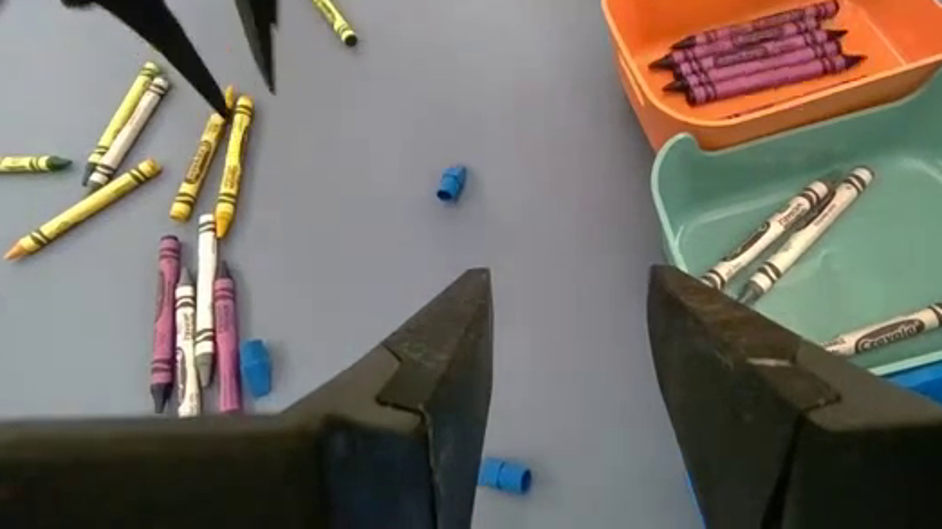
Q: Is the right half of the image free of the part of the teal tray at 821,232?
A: no
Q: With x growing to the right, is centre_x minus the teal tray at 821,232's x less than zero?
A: yes
